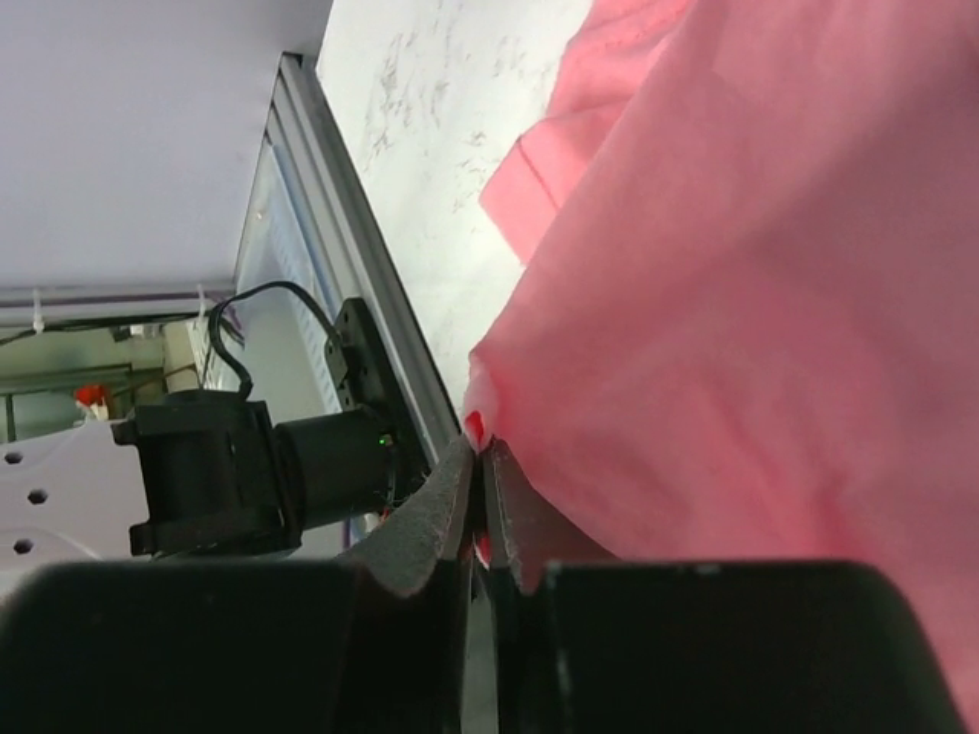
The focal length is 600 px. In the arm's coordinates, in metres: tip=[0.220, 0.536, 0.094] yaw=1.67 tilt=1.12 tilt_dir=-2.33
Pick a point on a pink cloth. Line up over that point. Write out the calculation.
Pink cloth: at (725, 366)
Spot straight below the gripper: (564, 434)
Gap right in the image ≈ 0.026 m
Gap up in the image ≈ 0.020 m
Image right, in the arm's axes = (cos(yaw), sin(yaw)) = (cos(1.67), sin(1.67)) = (-0.099, 0.995)
Image up, in the arm's axes = (-sin(yaw), cos(yaw)) = (-0.995, -0.099)
Move = gap right × image right + gap up × image up = 0.026 × (-0.099, 0.995) + 0.020 × (-0.995, -0.099) = (-0.022, 0.024) m
New position = tip + move = (0.220, 0.536) + (-0.022, 0.024) = (0.198, 0.560) m
Distance to move = √((-0.022)² + 0.024²) = 0.033 m
Lined up before moving (within 0.02 m)? 0.033 ≥ 0.02, so no
